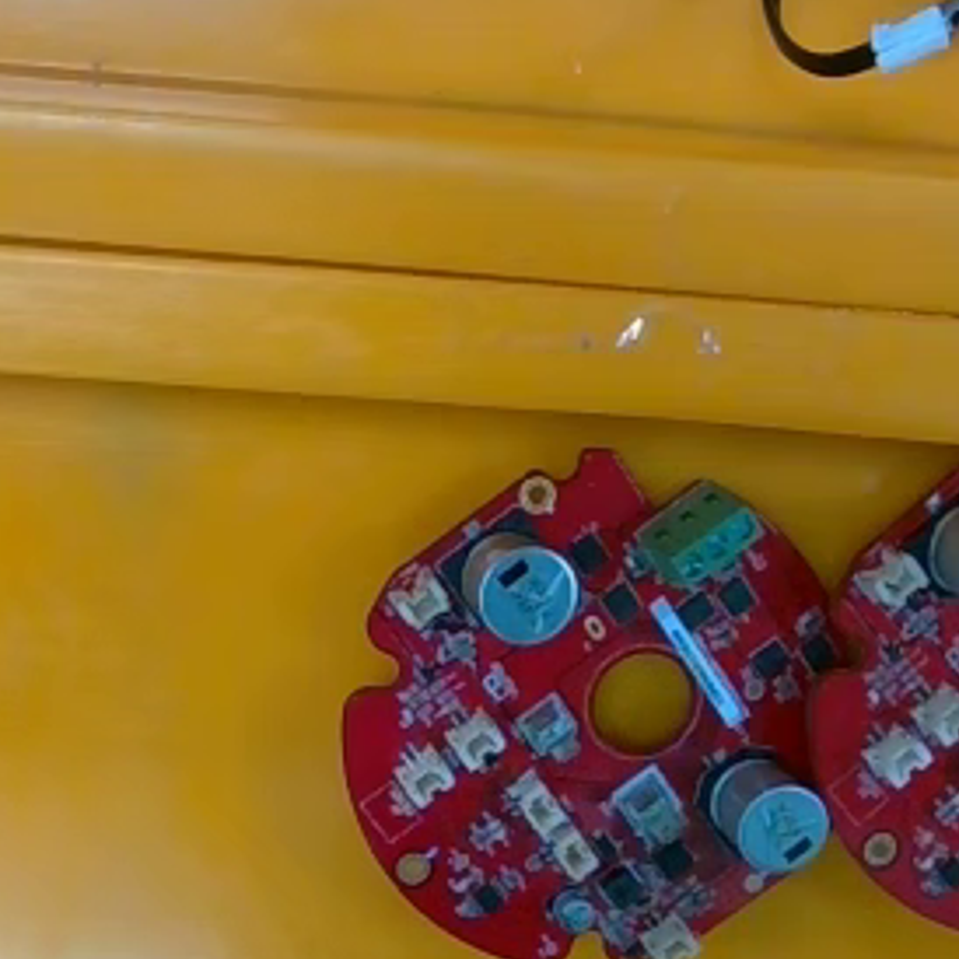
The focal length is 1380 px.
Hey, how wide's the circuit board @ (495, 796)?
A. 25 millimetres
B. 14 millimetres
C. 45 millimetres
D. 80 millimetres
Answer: D
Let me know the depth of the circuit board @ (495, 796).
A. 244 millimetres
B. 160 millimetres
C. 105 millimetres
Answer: A
